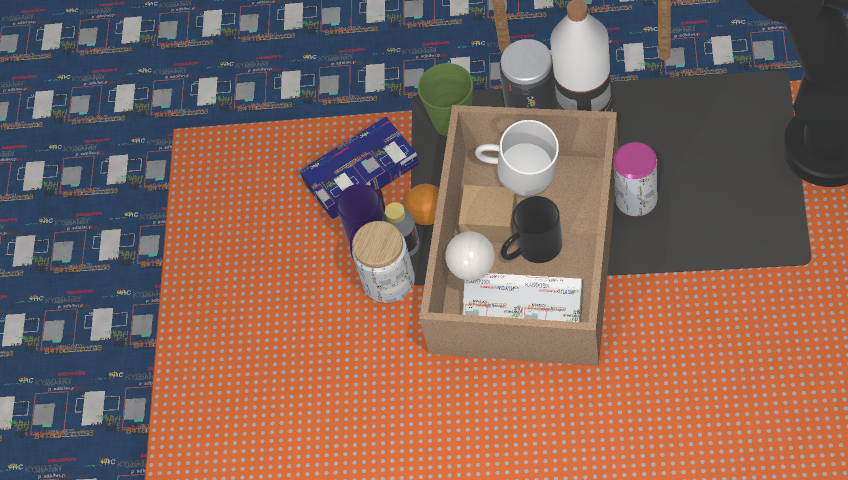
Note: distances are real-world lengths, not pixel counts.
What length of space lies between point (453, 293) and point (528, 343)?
0.180 meters

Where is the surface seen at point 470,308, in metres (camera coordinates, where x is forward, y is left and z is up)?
(2.528, -0.071, -0.104)

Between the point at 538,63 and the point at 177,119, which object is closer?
the point at 538,63

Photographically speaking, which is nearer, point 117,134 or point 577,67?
point 577,67

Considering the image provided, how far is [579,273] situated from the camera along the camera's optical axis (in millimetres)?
2589

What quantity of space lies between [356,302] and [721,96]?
688mm

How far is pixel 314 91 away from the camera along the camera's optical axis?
3.994 m

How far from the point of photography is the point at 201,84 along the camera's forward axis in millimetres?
4048

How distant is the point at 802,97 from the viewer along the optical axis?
8.027 ft

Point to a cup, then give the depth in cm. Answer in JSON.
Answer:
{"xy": [444, 92], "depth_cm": 274.8}

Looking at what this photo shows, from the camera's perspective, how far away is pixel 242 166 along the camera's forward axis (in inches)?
109.27

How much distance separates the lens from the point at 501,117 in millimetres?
2626

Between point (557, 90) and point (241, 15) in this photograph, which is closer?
point (557, 90)

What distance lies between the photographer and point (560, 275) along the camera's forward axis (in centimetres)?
259.2

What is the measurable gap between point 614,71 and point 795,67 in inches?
16.41

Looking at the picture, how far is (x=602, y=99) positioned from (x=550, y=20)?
4.693ft

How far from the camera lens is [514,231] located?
8.657 ft

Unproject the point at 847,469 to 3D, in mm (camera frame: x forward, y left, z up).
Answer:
(2382, -607, -329)
